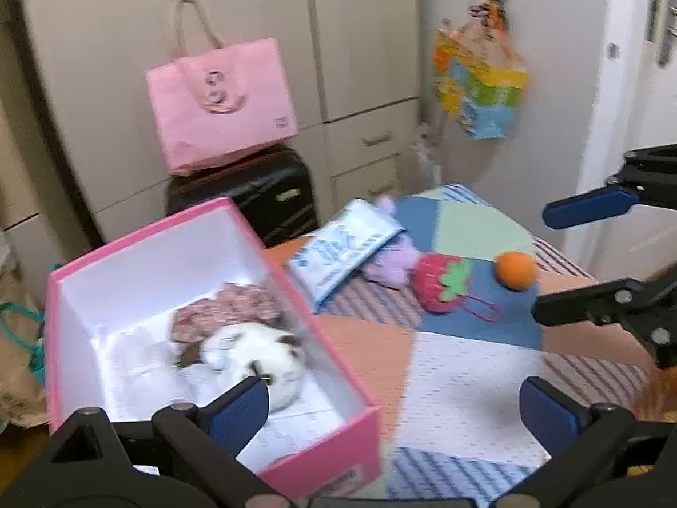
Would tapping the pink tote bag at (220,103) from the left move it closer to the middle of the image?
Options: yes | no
yes
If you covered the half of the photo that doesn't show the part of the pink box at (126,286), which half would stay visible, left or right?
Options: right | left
left
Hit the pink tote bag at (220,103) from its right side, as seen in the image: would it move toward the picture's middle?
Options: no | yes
no
